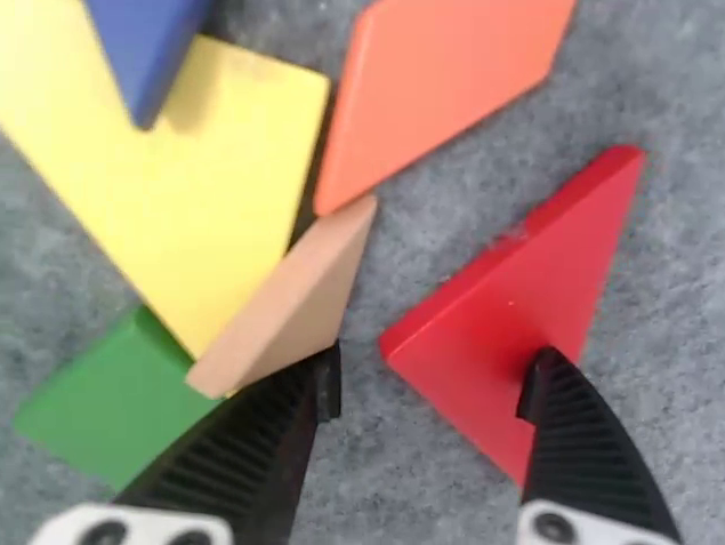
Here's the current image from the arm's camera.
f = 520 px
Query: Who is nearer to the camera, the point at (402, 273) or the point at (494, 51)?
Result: point at (494, 51)
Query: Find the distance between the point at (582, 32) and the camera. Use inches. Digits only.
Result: 4.0
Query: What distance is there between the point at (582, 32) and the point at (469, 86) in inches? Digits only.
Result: 1.1
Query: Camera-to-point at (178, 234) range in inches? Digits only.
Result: 3.7
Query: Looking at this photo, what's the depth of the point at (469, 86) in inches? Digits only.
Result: 3.7
